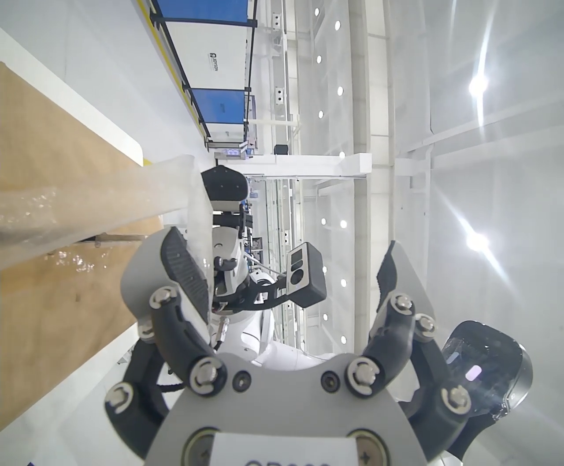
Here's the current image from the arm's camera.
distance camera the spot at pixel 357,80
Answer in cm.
762.9 centimeters from the camera.
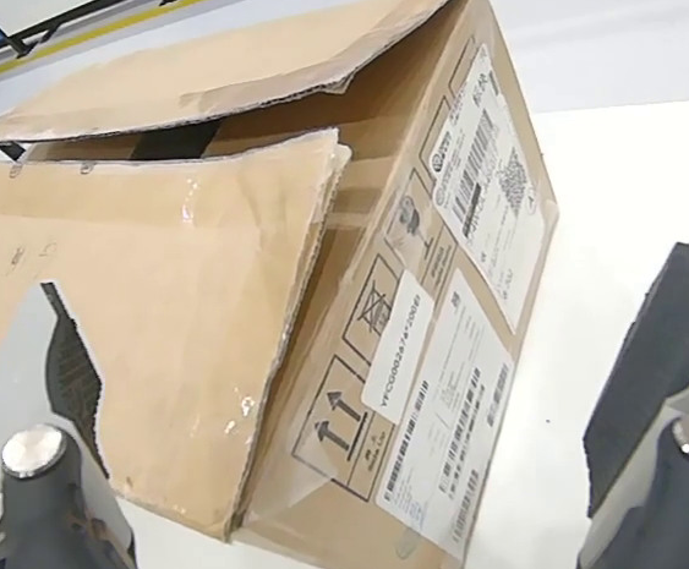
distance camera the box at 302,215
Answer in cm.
17.6 centimeters from the camera.
